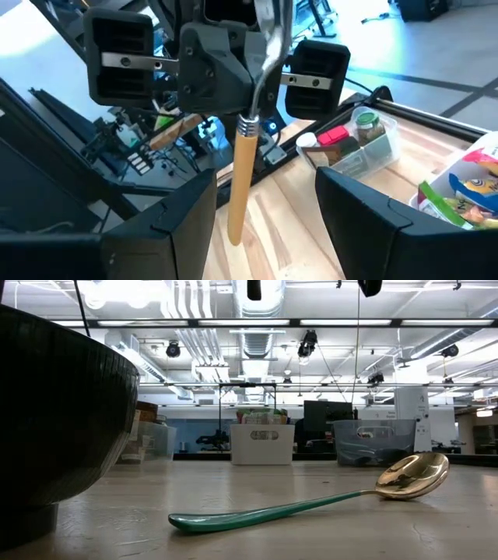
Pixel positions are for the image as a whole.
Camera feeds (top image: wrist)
What's the range from the camera to the point at (267, 244)? Roughly is fine. Say it as you would aloud.

Five hundred thirty-nine millimetres.

Estimate the camera's range to the point at (287, 236). Roughly is fine. Say it as you would aloud.

Five hundred twenty-eight millimetres.

Guess how far the point at (210, 247) is from the lens. Roughly is fine. Say it as you would aloud.

Six hundred twenty-one millimetres.

Could you tell me how far apart the point at (22, 26) and the point at (267, 244) really are? Roughly is fine. Say it as you would aloud.

Four thousand six hundred seventy-four millimetres.

